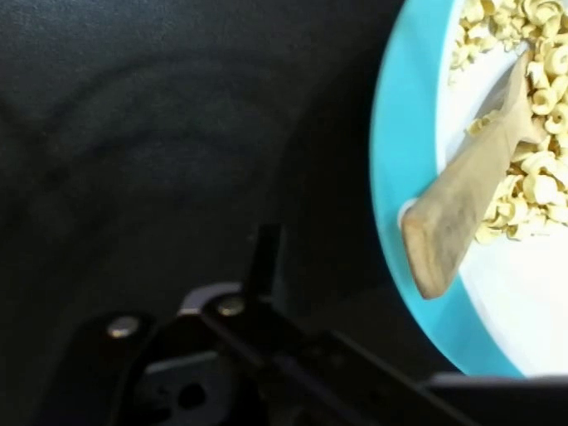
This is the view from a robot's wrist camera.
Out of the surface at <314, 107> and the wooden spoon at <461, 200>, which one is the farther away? The surface at <314, 107> sits farther back.
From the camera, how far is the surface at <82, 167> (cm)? 32.0cm or so.
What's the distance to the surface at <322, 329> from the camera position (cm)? About 38.0cm from the camera.
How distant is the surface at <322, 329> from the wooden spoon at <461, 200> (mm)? Estimated: 207mm.
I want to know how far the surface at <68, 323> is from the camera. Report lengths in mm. Roughly 329mm.
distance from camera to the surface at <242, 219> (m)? The surface at <242, 219> sits about 0.352m away.
